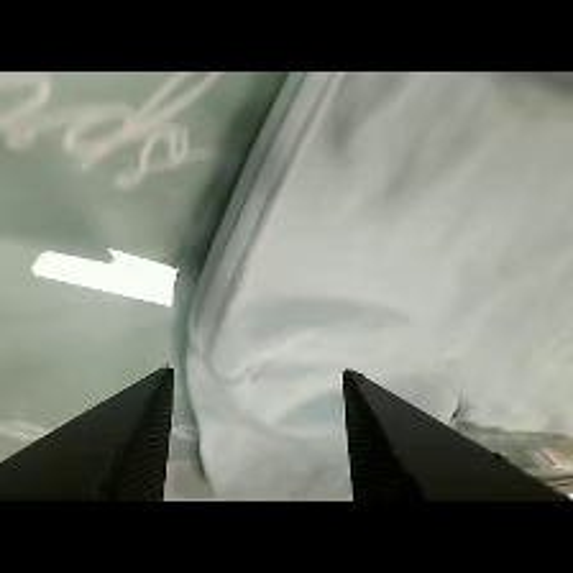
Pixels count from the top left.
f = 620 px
Q1. Estimate the true distance between point 83,234 and point 510,438. No need to be exact. Say it as you would aloud.
A1. forty centimetres

Q2. How far is point 510,438 beyond point 182,249 as seen from the camera? No need to be exact. Say it as you would aloud.
A2. twenty-eight centimetres

Q3. Point 356,106 is it farther from camera than point 315,441? Reply YES or NO.
A3. NO

Q4. Depth reading at point 83,234? No need to be exact. Say it as you would aloud.
A4. seventeen centimetres

